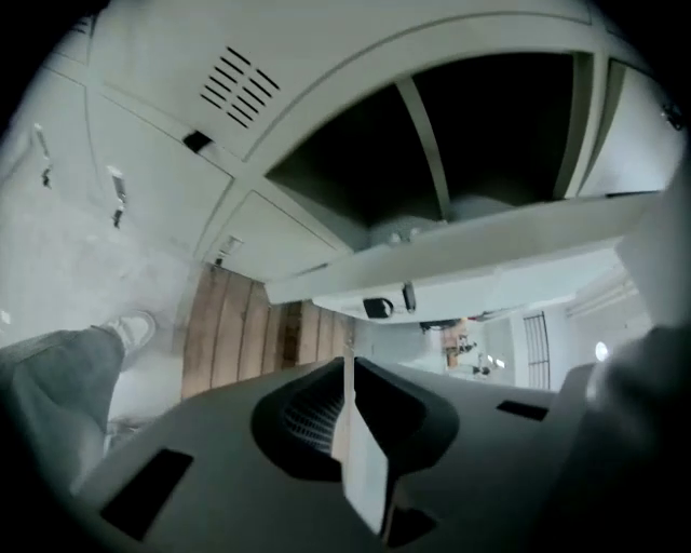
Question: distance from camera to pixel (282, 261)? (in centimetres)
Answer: Around 43.9 centimetres

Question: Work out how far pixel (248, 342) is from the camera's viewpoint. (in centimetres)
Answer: Around 54.2 centimetres

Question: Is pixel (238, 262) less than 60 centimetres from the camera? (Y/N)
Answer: Y

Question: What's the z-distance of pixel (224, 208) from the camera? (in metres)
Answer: Around 0.237 metres

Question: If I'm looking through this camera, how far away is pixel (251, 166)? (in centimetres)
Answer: Around 17.4 centimetres

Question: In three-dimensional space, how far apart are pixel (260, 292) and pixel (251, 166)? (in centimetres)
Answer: Around 52.4 centimetres

